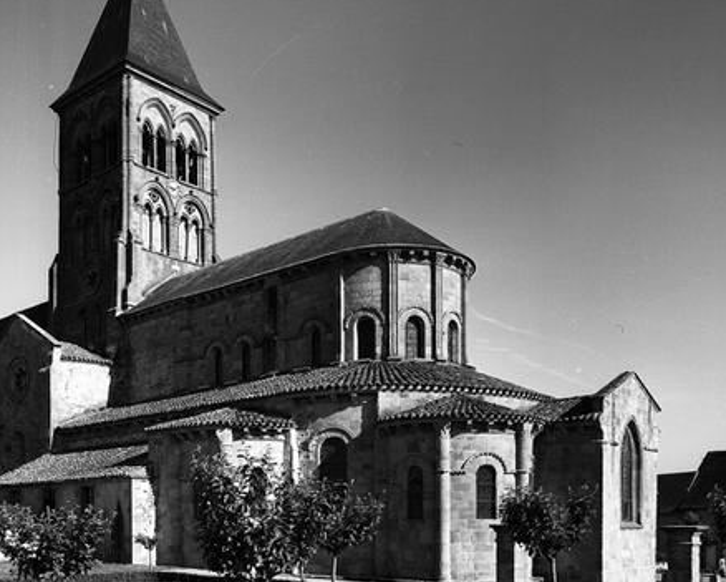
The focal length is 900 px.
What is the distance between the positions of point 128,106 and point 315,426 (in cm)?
2482

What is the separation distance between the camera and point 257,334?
132 ft

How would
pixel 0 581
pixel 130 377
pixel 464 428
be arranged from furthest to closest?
1. pixel 130 377
2. pixel 464 428
3. pixel 0 581

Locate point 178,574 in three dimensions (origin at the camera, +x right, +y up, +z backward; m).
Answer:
(-6.06, -9.30, -28.58)

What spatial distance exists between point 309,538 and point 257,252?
31014 millimetres

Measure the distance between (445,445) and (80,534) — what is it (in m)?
16.1

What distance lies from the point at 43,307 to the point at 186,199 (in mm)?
13029

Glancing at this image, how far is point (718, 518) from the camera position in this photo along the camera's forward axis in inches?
1062

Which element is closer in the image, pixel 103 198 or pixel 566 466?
pixel 566 466

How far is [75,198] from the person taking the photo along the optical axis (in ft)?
169

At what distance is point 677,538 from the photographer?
2737cm

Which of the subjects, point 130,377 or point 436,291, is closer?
point 436,291

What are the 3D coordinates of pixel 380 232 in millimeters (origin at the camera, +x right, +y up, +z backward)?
(699, 2453, -38640)

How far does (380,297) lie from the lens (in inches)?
1451

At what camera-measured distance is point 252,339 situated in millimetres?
40410

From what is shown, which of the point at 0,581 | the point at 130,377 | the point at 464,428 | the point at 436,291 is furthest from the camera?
the point at 130,377

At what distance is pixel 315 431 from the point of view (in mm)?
32765

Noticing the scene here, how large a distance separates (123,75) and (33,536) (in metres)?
37.6

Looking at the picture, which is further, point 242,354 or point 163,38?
point 163,38

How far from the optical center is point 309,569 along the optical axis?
104 ft

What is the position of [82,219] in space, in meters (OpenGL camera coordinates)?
(-16.25, 4.13, -50.92)

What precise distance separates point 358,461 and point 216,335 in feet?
41.4

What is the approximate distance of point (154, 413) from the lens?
127 feet
